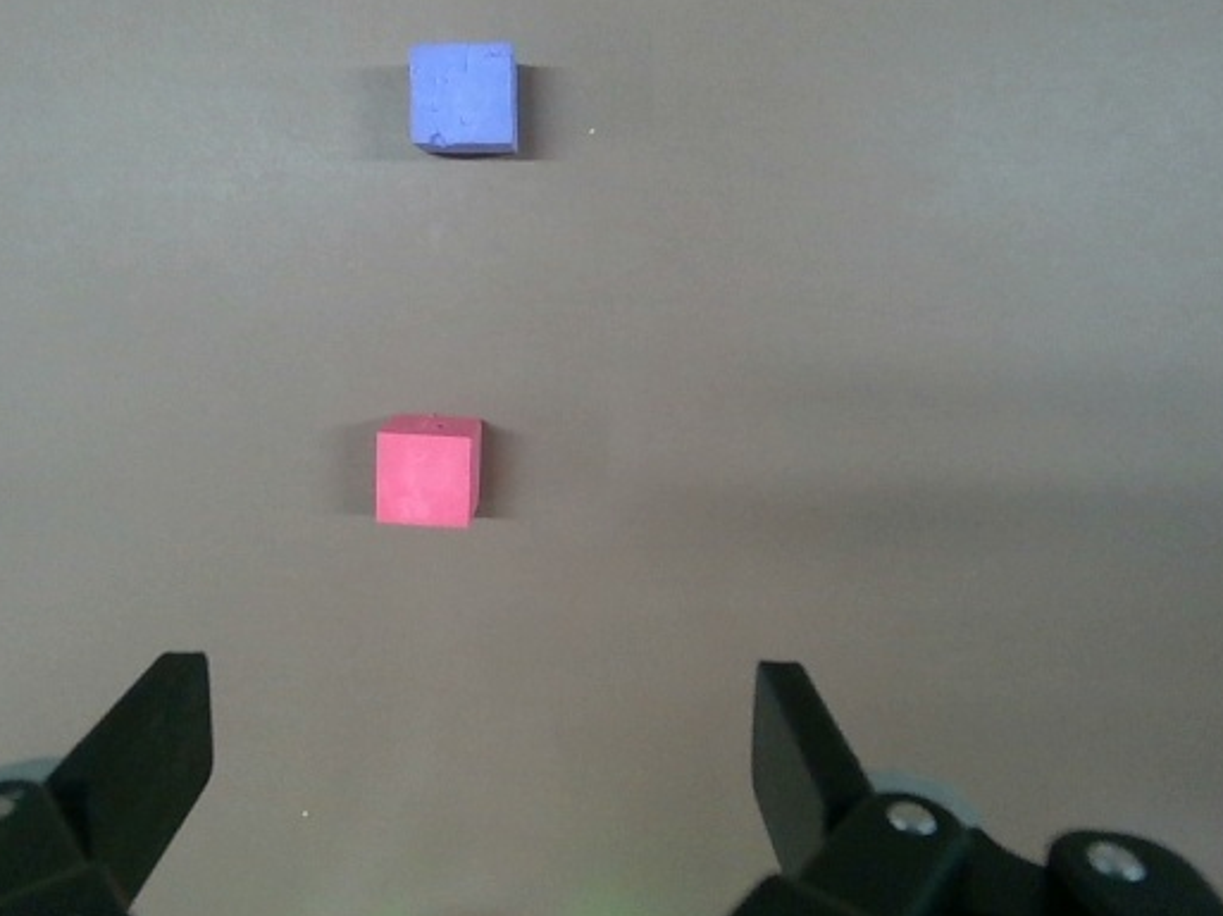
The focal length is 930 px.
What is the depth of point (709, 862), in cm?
67.2
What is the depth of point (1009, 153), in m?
0.602
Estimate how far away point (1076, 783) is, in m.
0.655
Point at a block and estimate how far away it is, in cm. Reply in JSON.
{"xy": [463, 79], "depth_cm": 55.2}
